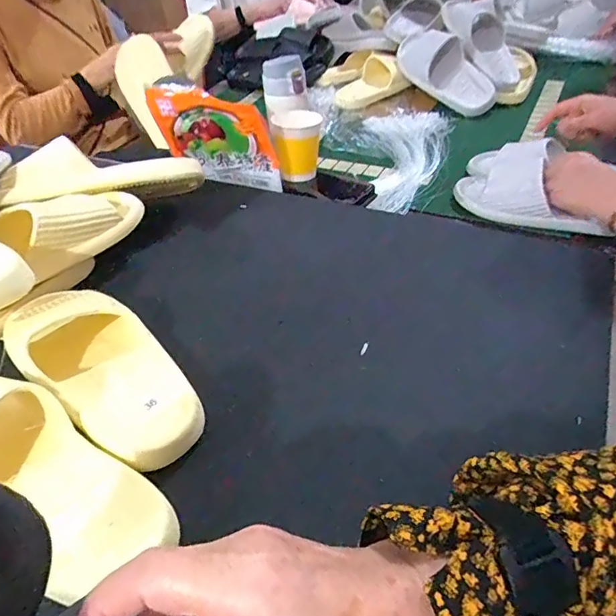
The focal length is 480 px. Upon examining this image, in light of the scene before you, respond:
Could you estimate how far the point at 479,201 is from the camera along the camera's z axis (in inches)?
30.36

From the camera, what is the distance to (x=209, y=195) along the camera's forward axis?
2.033ft

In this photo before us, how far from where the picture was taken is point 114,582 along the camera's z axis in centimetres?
17.6

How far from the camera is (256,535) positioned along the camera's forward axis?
0.19m

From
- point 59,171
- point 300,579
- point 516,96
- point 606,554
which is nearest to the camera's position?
point 300,579

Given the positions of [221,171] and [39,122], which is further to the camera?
[39,122]

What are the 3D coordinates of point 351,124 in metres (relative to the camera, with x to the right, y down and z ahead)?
(0.098, -0.415, 1.096)

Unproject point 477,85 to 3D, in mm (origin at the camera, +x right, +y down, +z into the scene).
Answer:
(398, -522, 1135)

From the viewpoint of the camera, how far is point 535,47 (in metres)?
1.39

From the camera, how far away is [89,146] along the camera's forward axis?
3.837ft

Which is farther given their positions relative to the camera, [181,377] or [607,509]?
[181,377]

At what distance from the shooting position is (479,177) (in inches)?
32.67

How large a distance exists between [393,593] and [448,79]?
46.79 inches

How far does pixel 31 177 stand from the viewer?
53.9 cm

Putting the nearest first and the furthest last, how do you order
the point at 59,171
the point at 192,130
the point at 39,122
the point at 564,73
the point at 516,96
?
the point at 59,171 < the point at 192,130 < the point at 39,122 < the point at 516,96 < the point at 564,73

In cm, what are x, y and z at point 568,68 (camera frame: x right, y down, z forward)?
(72.8, -67.1, 135.6)

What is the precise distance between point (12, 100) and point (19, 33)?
0.17 meters

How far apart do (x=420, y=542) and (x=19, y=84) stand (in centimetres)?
116.6

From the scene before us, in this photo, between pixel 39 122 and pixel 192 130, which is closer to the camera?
pixel 192 130

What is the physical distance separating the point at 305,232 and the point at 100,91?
0.71m

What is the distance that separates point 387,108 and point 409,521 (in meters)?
1.12

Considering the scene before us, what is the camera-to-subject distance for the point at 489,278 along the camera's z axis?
0.50 m

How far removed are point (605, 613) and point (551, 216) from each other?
0.60 metres
